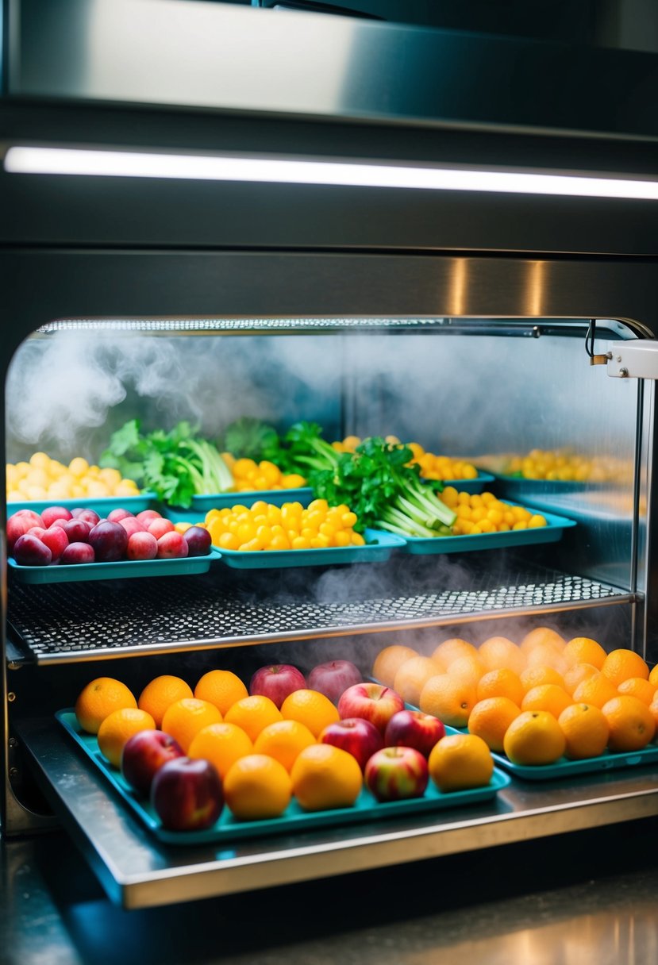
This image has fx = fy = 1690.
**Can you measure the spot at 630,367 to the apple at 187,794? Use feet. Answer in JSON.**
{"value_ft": 2.5}

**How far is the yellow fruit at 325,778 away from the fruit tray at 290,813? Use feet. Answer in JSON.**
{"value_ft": 0.2}

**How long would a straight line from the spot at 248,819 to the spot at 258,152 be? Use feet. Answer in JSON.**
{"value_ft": 2.3}

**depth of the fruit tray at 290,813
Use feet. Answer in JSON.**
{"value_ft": 5.8}

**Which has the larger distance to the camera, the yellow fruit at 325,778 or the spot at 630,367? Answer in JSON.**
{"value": "spot at 630,367"}

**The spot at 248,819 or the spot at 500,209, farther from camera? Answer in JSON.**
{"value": "spot at 500,209"}

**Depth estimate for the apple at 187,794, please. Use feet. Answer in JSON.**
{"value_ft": 5.5}

